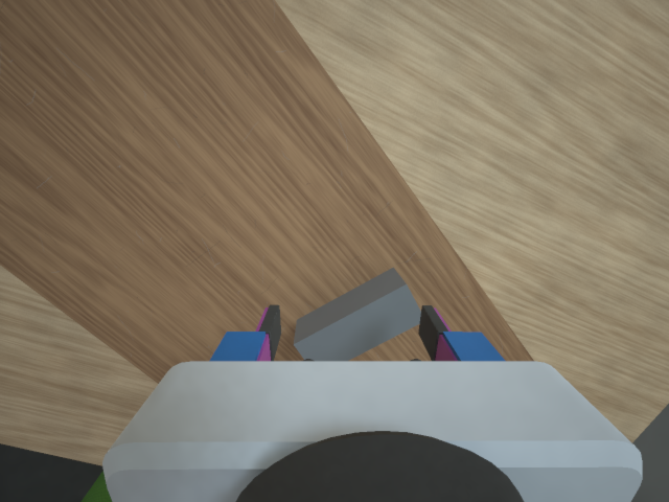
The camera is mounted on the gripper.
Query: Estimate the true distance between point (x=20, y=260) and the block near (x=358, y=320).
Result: approx 22.2cm
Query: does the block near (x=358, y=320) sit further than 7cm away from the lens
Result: Yes
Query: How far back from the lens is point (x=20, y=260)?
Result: It's about 17.8cm away.
